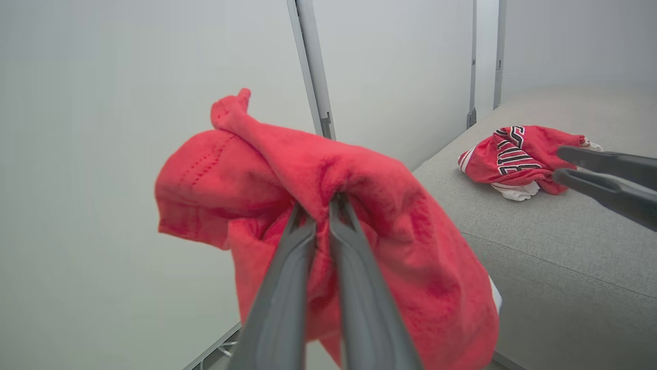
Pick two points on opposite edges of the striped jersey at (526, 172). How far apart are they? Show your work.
True size ~ 13.5 cm
Edge pixels: (520, 201), (536, 125)
Size in the image = sqrt((536 - 520)**2 + (201 - 125)**2) = 78 px
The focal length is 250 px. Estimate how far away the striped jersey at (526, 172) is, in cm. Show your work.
Depth = focal length * true size / size in the image = 250 * 13.5 / 78 = 43.3 cm
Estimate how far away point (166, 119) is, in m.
0.47
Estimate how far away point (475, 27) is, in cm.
129.2
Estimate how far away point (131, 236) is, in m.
0.46
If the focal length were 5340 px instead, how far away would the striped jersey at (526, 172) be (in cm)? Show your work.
Depth = focal length * true size / size in the image = 5340 * 13.5 / 78 = 924.2 cm
